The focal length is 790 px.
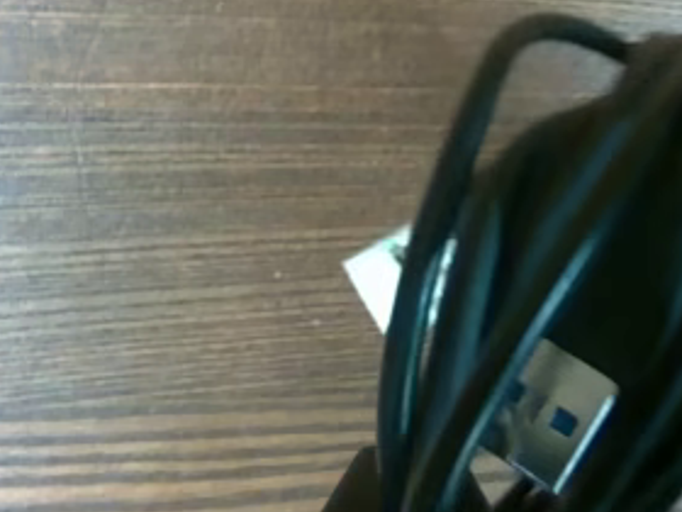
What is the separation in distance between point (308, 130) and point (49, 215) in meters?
0.059

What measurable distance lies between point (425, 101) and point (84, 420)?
108 mm

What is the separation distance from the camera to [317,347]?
0.637 ft

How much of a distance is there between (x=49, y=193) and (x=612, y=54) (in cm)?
13.8

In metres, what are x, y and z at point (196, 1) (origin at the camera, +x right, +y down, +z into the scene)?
(-0.032, -0.056, 0.175)

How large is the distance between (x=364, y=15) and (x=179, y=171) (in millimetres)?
56

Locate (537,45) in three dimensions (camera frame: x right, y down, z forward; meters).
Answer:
(0.049, -0.053, 0.193)

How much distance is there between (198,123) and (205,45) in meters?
0.017

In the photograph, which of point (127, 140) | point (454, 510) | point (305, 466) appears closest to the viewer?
point (454, 510)

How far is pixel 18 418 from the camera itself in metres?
0.183

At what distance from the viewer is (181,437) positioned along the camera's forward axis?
0.191 m

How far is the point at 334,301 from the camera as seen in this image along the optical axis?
0.193 m

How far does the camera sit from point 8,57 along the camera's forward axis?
0.170 meters

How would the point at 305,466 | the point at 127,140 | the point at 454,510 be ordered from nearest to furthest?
the point at 454,510
the point at 127,140
the point at 305,466

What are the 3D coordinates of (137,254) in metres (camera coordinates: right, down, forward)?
(-0.045, -0.001, 0.182)

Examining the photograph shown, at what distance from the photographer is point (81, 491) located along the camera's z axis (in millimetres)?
189

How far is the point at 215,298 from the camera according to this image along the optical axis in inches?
7.37

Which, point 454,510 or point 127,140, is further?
point 127,140

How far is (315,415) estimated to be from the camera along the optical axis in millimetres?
197

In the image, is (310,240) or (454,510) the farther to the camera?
(310,240)

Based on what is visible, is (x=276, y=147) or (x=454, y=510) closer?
(x=454, y=510)

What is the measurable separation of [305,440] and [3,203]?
8.7cm

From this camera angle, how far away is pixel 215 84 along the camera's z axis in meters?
0.179
